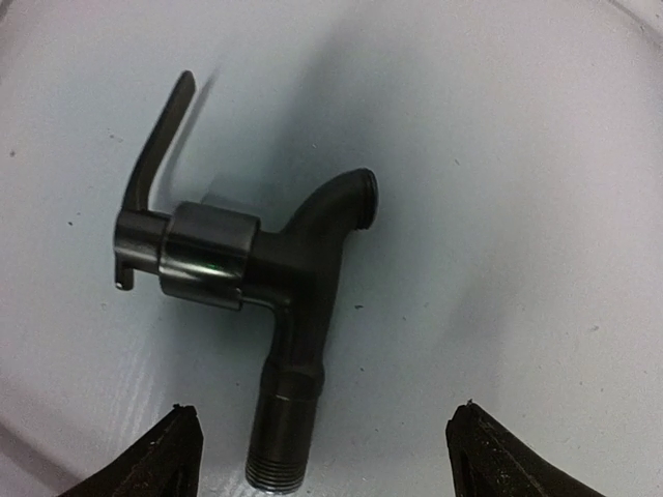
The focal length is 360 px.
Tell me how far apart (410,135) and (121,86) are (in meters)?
0.126

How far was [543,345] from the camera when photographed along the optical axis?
0.121 meters

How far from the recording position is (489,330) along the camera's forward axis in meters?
0.121

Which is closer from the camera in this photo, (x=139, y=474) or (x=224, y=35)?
(x=139, y=474)

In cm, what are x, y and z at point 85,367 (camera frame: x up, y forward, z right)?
(-4.6, 11.3, -9.3)

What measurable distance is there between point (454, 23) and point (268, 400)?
177mm

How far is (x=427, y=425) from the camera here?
4.56 inches

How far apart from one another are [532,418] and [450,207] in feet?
0.306

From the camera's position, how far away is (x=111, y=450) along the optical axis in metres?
0.109

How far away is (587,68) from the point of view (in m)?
0.141

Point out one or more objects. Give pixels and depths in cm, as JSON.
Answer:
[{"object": "black faucet", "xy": [285, 273], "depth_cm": 10.1}]

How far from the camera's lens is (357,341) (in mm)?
119

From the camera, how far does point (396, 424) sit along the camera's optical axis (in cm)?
11.6

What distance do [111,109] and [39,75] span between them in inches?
2.51

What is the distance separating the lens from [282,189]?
125 millimetres

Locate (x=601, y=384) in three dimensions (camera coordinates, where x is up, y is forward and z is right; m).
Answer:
(-0.061, 0.120, 0.125)

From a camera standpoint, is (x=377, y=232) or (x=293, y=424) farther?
(x=377, y=232)

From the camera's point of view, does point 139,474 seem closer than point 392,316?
Yes
